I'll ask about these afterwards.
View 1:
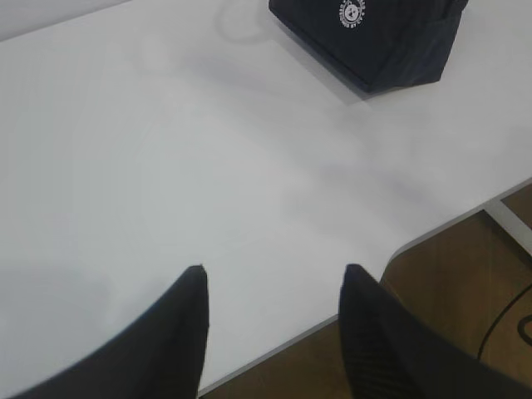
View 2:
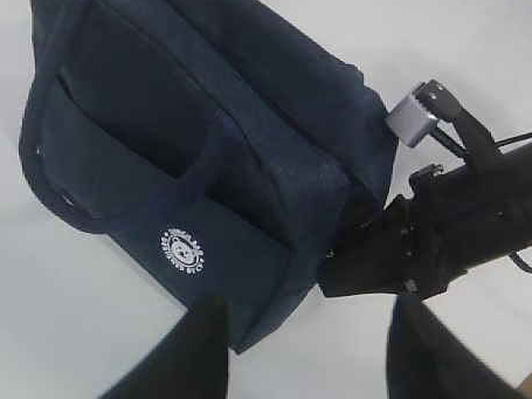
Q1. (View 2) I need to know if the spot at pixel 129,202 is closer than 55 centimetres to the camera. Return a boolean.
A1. true

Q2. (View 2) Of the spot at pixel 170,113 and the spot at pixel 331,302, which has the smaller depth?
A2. spot at pixel 170,113

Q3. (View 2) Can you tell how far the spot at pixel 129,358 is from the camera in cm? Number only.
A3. 41.6

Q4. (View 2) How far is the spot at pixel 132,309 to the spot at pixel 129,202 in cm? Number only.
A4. 10.7

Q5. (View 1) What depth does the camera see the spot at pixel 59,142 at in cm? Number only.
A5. 50.1

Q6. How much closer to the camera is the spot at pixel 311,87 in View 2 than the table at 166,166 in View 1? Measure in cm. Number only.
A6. 16.1

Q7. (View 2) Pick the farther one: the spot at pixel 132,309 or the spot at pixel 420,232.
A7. spot at pixel 132,309

